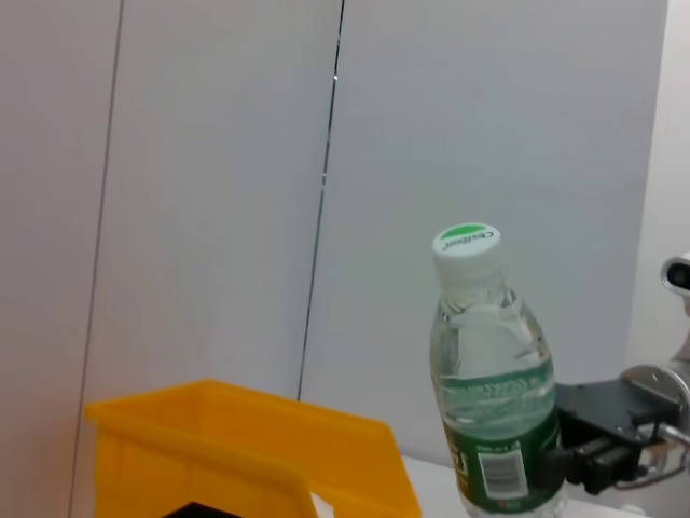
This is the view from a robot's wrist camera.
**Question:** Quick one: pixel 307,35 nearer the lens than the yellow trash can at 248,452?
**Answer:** No

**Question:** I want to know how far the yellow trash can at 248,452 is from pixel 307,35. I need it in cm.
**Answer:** About 57.5 cm

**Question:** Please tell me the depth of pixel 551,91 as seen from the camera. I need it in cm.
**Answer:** About 80.4 cm

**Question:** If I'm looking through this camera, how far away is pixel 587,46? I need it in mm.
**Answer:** About 797 mm

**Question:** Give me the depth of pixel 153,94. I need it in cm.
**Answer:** About 57.4 cm

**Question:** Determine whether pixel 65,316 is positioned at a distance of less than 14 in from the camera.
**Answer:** No

